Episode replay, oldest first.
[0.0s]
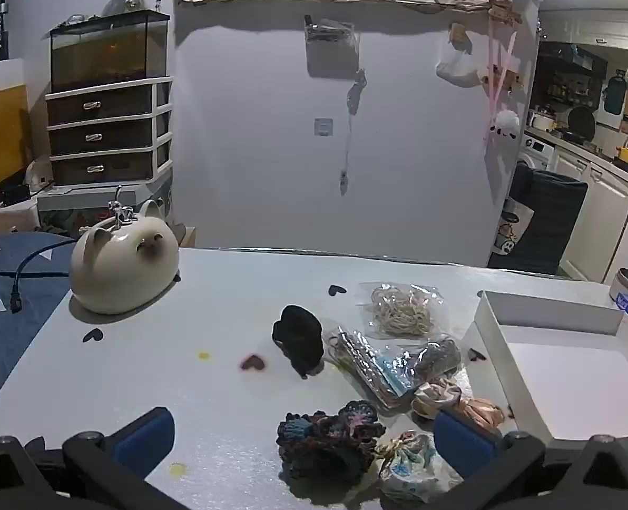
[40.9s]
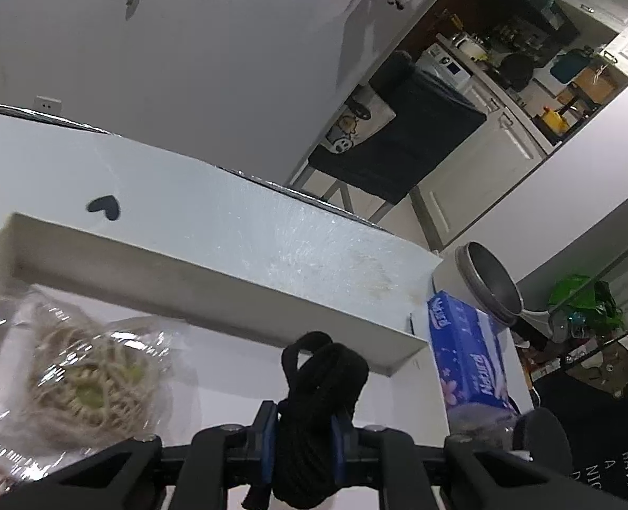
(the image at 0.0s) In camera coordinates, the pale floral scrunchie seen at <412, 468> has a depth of 286 millimeters.
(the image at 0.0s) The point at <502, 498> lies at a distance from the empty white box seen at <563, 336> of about 595 millimeters.
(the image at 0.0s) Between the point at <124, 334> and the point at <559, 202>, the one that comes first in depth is the point at <124, 334>.
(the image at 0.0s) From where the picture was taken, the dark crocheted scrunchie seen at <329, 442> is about 290 millimeters away.
